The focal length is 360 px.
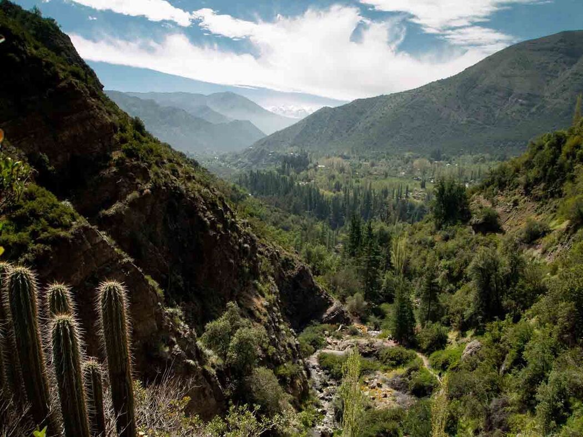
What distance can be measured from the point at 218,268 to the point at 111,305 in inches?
796

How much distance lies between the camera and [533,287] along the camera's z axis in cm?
2827

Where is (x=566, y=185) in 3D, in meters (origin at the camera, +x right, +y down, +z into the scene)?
(28.36, -3.44, 37.62)

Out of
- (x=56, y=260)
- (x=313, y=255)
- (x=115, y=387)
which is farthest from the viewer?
(x=313, y=255)

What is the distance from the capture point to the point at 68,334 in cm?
777

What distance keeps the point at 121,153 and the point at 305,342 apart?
2926 cm

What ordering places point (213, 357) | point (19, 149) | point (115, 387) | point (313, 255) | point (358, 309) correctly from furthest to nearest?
point (313, 255)
point (358, 309)
point (213, 357)
point (19, 149)
point (115, 387)

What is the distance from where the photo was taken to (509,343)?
83.8ft

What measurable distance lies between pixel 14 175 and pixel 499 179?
5760cm

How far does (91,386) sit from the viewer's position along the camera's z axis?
9320 mm

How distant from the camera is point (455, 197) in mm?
56375

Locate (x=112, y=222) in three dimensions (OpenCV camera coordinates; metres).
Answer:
(-10.59, 0.23, 21.61)

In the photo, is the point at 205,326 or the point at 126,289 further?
the point at 205,326

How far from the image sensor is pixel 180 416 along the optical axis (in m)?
13.0

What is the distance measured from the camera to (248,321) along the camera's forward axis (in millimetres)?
26484

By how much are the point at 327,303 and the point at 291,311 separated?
6362 millimetres

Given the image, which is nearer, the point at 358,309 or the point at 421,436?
the point at 421,436

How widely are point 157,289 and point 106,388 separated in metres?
8.44

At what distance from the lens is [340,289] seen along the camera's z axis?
61.1 metres

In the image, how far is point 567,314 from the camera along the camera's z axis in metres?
21.1

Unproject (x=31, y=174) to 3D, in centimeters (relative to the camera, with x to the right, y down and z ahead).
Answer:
(-1328, -227, 1859)

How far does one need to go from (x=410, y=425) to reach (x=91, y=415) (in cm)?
2237

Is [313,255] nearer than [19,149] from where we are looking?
No
